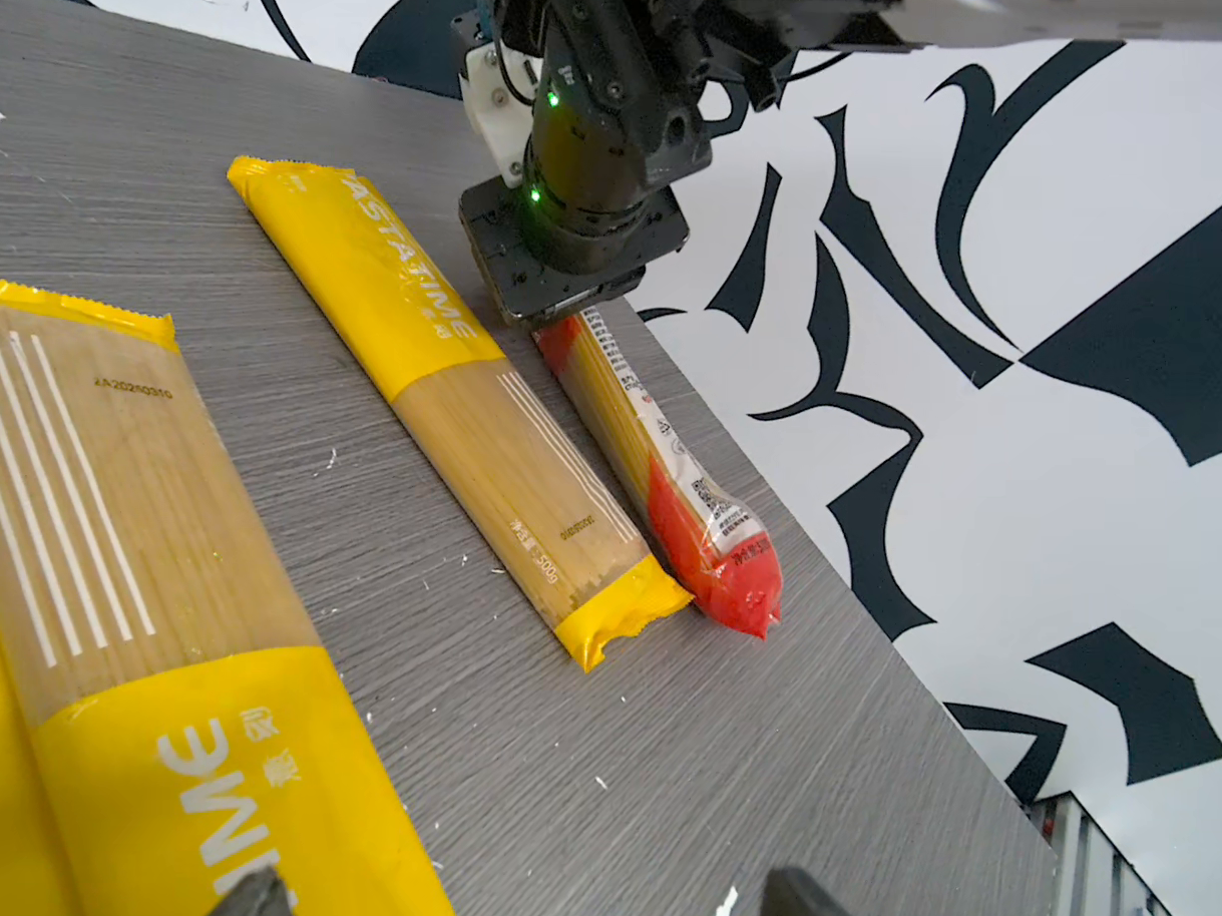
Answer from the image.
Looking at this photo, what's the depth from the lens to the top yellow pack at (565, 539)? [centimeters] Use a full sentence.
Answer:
The range from the camera to the top yellow pack at (565, 539) is 31.8 cm.
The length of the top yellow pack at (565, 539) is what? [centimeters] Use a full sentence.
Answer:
At full length, the top yellow pack at (565, 539) measures close to 29.7 cm.
